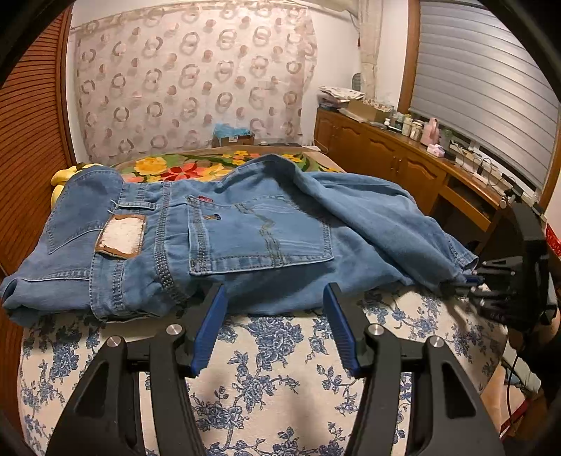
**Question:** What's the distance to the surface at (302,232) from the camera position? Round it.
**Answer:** 25 centimeters, roughly.

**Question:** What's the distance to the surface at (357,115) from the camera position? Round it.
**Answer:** 160 centimeters, roughly.

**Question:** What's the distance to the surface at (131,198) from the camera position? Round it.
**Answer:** 24 centimeters, roughly.

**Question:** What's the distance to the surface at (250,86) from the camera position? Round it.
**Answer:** 162 centimeters, roughly.

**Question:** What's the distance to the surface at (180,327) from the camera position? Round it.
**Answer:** 7 centimeters, roughly.

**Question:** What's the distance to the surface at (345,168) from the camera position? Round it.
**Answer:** 186 centimeters, roughly.

